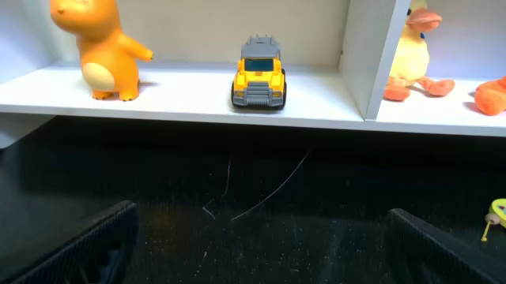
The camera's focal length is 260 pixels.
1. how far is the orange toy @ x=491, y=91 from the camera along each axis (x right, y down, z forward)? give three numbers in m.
(0.266, -0.056, 0.277)
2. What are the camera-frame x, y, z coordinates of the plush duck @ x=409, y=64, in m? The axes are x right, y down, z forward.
(0.203, -0.098, 0.318)
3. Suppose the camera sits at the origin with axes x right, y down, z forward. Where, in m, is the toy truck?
(0.012, -0.061, 0.275)
